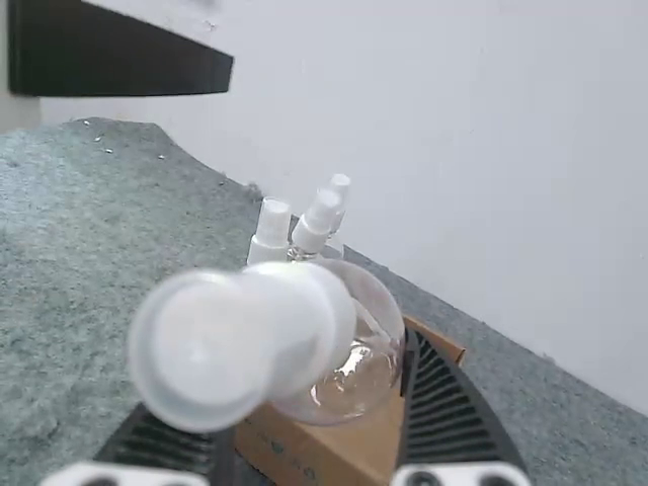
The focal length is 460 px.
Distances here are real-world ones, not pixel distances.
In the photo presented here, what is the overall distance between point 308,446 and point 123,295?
0.719 feet

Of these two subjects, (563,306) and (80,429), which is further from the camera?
(563,306)

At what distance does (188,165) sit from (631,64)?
537 mm

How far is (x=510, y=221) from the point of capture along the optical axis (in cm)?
45.9

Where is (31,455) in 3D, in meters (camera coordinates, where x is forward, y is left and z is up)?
(0.246, 0.164, -0.115)

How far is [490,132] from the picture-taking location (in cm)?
45.1

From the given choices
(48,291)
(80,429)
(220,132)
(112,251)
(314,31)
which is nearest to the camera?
(80,429)

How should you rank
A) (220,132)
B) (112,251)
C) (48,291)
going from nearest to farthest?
1. (48,291)
2. (112,251)
3. (220,132)

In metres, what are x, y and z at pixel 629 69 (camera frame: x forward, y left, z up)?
(0.382, -0.247, 0.146)

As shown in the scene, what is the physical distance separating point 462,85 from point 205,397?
1.493 feet

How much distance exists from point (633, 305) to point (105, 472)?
46.3 cm

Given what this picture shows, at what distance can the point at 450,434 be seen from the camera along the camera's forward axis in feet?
0.282

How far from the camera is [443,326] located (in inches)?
18.47

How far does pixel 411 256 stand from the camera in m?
0.530

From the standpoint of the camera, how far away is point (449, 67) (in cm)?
45.9

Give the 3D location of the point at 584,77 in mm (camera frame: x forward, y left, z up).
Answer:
(400, -219, 145)

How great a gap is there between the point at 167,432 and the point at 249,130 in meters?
0.575

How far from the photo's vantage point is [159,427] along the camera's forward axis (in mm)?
84

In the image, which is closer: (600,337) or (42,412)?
(42,412)

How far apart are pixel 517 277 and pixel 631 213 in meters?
0.116

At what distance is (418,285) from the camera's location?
1.746 ft

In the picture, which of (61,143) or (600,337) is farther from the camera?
(61,143)

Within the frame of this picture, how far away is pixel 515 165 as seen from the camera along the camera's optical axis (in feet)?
1.459
